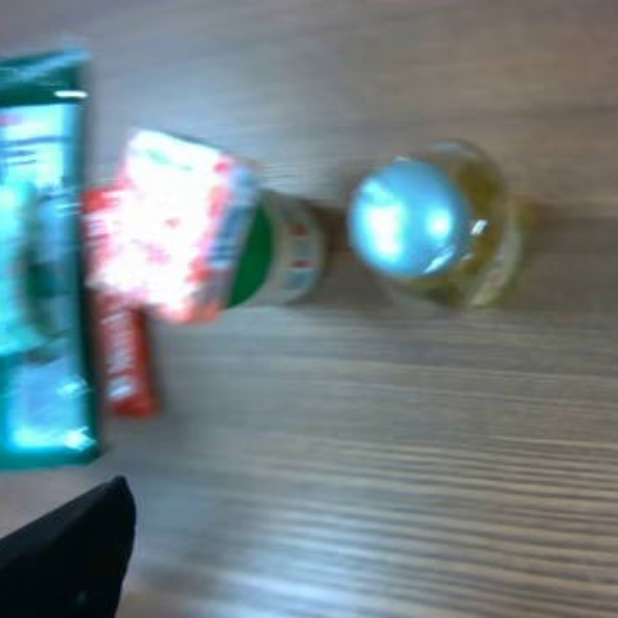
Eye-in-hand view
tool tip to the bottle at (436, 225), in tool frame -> 0.013 meters to the right, 0.030 meters up, 0.071 meters forward
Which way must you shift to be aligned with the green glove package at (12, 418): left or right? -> Left
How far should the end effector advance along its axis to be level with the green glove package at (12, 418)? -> About 0.252 meters
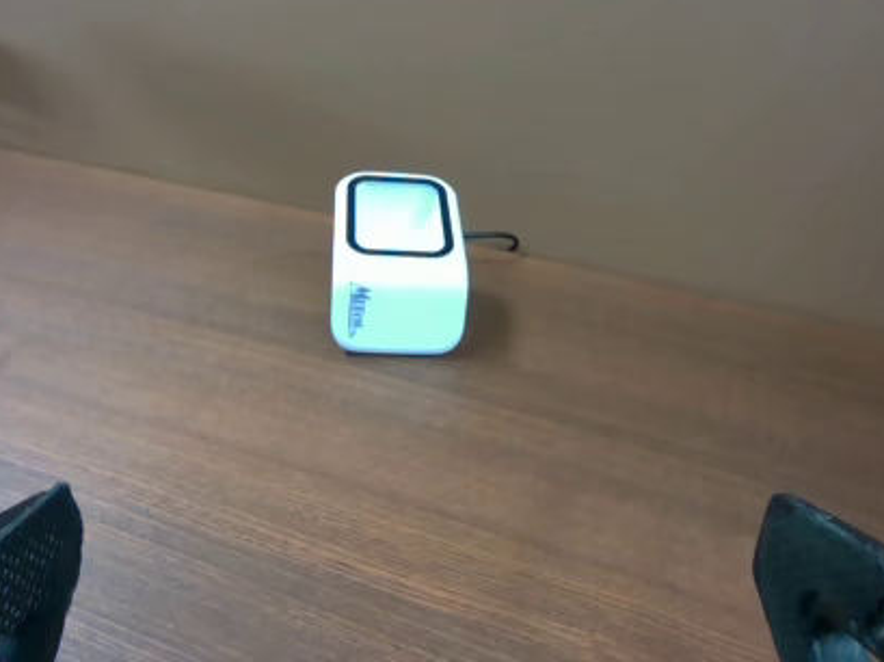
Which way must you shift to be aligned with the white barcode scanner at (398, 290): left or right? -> Left
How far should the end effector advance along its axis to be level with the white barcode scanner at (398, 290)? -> About 0.334 meters
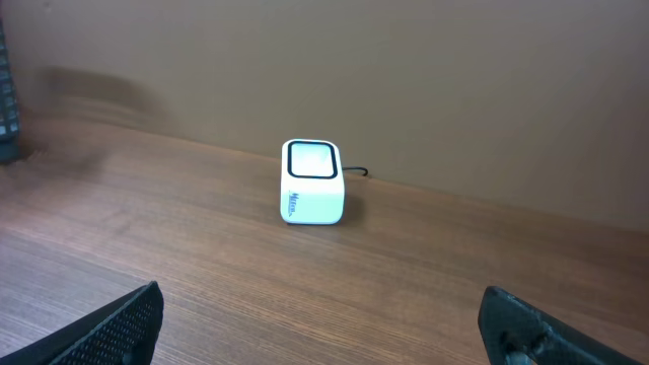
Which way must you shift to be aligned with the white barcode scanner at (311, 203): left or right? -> Left
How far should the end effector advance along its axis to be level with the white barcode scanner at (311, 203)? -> About 0.333 meters
